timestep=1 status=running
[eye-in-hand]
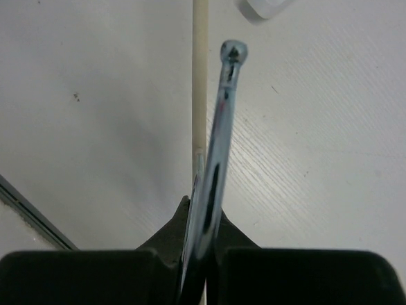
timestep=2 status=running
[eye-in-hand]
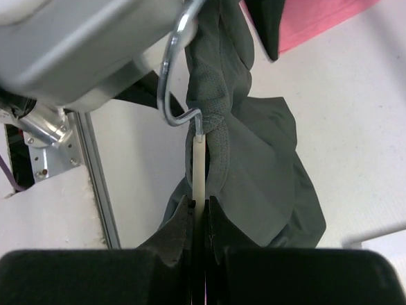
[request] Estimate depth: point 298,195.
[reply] about 38.5cm
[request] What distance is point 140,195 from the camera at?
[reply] about 42.3cm
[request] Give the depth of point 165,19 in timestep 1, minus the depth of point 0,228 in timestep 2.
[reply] -14.3cm
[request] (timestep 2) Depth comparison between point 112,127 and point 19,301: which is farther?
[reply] point 112,127
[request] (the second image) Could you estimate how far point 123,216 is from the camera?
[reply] about 41.5cm
